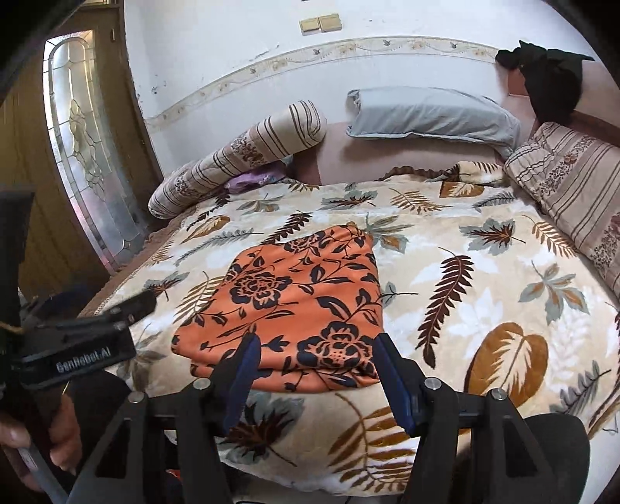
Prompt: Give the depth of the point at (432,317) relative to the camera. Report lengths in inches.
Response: 10.9 in

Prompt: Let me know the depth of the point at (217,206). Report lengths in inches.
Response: 31.8 in

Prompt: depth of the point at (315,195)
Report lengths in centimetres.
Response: 69.5 cm

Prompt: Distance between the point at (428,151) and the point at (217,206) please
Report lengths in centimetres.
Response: 75.8 cm

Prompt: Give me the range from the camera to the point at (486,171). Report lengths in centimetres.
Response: 55.5 cm

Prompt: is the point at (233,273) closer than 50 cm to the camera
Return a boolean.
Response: true

